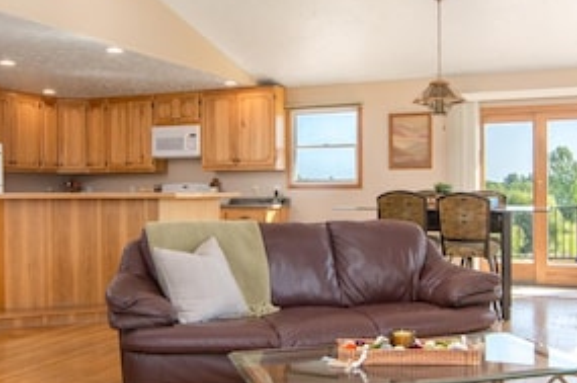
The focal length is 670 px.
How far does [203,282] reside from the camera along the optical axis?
11.1ft

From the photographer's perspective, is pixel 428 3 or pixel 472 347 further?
pixel 428 3

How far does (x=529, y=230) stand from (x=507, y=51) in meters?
1.91

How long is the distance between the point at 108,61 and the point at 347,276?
12.4ft

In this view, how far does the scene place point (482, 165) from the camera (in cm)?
725

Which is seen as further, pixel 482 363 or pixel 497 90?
pixel 497 90

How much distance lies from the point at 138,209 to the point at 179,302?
2.70 m

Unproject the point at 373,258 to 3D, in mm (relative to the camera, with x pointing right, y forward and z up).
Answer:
(500, 3930, -388)

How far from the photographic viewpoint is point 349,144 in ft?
25.7

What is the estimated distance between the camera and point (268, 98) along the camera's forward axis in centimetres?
781

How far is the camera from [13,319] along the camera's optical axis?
17.3 feet

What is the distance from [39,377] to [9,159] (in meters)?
4.67

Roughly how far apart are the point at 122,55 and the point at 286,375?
4.62m

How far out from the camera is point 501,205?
552 cm

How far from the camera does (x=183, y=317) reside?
3.25 meters

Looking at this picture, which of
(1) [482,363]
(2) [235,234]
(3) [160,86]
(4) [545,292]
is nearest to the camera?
(1) [482,363]

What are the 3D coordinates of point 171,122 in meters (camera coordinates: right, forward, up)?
(-1.44, 8.26, 0.85)

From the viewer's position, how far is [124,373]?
10.3 ft

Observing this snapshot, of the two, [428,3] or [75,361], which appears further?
[428,3]

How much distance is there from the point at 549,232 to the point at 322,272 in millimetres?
4063

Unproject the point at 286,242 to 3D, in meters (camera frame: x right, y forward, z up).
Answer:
(-0.01, 3.90, -0.29)

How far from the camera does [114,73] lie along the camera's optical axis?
709cm

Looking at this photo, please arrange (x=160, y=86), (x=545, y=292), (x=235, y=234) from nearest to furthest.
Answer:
(x=235, y=234)
(x=545, y=292)
(x=160, y=86)
